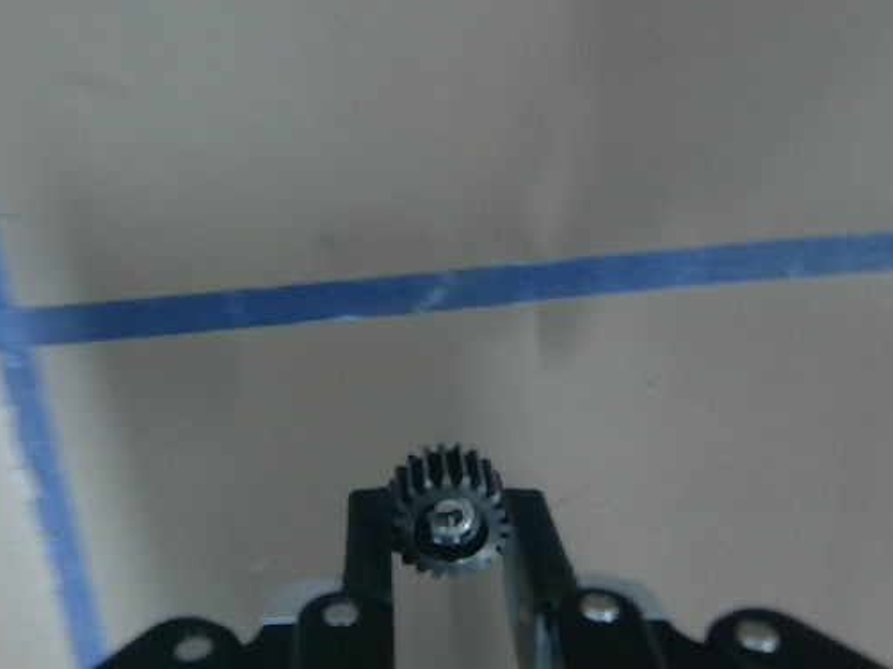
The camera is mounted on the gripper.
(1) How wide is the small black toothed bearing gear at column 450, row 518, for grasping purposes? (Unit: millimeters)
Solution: 20 millimeters
